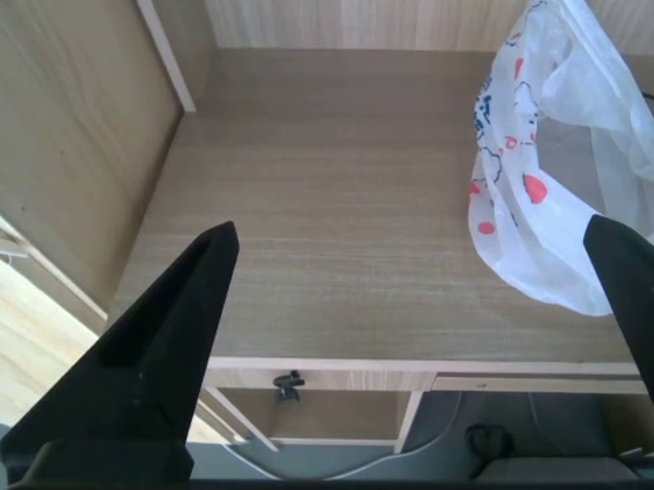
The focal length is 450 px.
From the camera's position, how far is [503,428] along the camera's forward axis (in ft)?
3.255

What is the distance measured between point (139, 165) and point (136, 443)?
1.573ft

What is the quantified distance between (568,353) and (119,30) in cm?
51.8

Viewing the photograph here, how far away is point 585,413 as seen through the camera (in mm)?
997

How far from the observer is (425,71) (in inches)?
24.30

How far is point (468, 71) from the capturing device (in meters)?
0.616

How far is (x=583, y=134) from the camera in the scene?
0.520 m

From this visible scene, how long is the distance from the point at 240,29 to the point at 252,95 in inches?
4.45

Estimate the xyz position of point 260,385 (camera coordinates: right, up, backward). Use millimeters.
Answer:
(-69, -147, -475)

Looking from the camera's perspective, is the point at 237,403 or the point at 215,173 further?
the point at 237,403

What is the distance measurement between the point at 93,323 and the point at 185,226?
5.00 inches

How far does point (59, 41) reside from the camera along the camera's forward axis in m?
0.382

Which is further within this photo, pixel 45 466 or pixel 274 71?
pixel 274 71

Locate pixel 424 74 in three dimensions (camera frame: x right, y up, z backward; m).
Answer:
(0.134, 0.235, -0.615)

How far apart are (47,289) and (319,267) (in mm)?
232

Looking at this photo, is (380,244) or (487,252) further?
(380,244)

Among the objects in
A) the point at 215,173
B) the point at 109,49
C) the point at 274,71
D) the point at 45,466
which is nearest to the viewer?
the point at 45,466

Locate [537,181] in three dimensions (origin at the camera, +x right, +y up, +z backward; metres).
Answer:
(0.174, 0.052, -0.360)

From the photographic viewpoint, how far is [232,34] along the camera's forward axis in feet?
2.112

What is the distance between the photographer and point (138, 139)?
1.636 feet

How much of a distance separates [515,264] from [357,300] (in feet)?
0.479

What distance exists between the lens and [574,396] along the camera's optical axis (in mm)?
1024

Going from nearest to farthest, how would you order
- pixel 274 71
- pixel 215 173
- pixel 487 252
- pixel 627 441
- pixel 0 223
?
pixel 0 223, pixel 487 252, pixel 215 173, pixel 274 71, pixel 627 441
